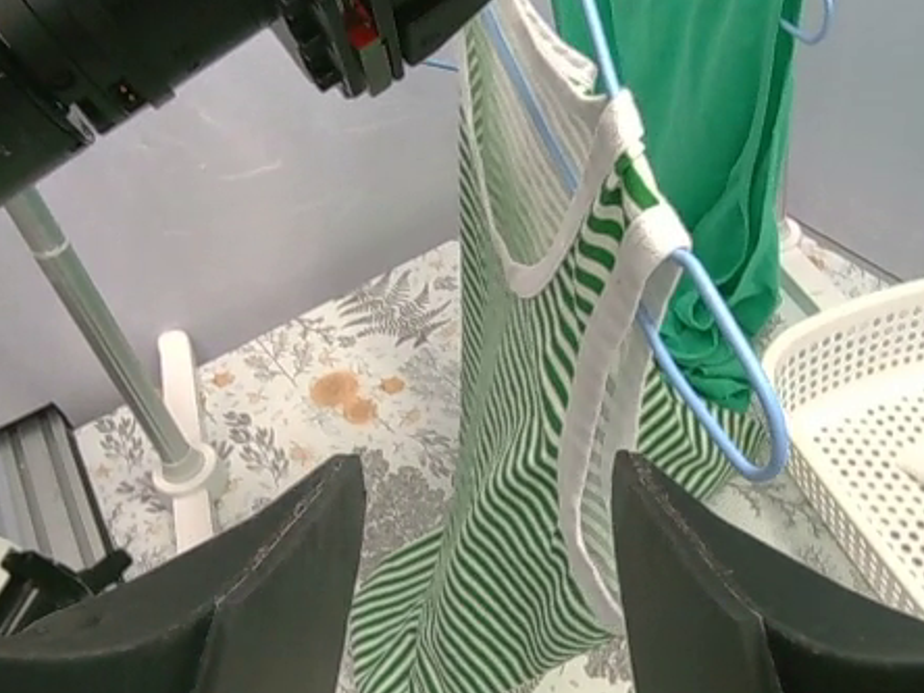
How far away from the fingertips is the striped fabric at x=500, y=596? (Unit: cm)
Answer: 21.3cm
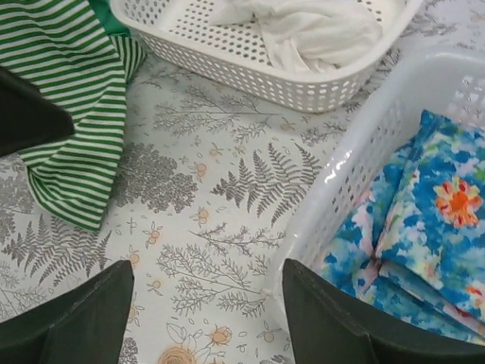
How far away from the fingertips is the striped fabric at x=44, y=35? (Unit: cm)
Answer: 37.3cm
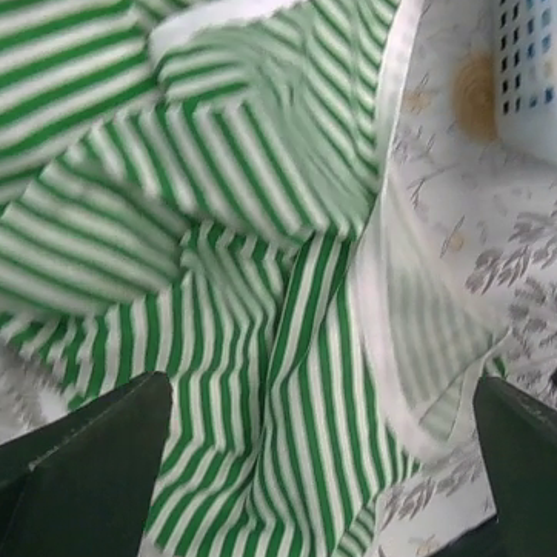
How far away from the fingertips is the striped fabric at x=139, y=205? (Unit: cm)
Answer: 10.1cm
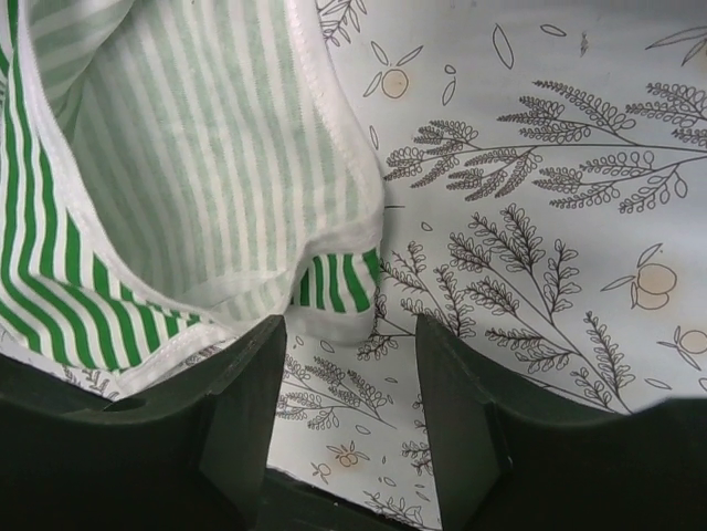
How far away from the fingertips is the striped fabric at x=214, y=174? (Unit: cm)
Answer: 8.6cm
